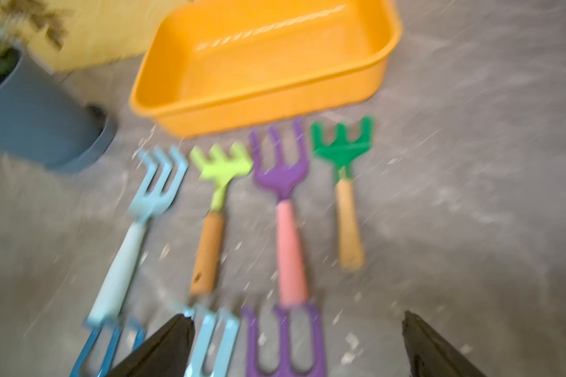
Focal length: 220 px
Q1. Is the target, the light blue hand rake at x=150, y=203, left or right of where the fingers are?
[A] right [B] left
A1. [B]

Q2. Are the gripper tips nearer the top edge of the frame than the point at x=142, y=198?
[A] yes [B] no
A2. [B]

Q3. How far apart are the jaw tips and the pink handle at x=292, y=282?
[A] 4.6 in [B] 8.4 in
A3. [A]

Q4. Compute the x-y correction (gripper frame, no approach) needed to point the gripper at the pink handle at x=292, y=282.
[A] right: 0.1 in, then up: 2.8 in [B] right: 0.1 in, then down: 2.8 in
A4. [B]

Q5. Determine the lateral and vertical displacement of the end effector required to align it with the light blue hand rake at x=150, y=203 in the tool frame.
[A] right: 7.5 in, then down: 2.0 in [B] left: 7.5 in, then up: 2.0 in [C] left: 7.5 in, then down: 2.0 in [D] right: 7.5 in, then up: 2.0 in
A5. [C]

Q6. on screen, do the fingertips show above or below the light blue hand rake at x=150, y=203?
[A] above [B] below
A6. [B]

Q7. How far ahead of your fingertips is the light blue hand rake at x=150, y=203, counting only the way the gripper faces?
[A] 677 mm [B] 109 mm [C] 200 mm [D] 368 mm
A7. [C]

